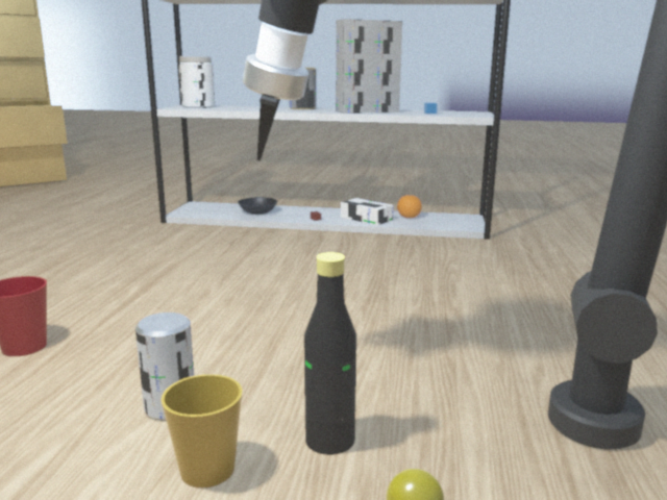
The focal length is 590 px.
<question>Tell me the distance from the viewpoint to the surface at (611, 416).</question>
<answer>27.3 inches</answer>
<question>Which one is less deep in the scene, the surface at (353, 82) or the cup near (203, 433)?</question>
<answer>the cup near (203, 433)</answer>
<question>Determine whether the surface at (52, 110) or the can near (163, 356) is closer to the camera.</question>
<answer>the can near (163, 356)</answer>
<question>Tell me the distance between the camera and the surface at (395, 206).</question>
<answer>73.0 inches</answer>
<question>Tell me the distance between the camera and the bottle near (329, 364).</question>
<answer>25.5 inches</answer>
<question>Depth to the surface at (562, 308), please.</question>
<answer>42.8 inches</answer>
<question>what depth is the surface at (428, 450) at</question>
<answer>27.2 inches</answer>
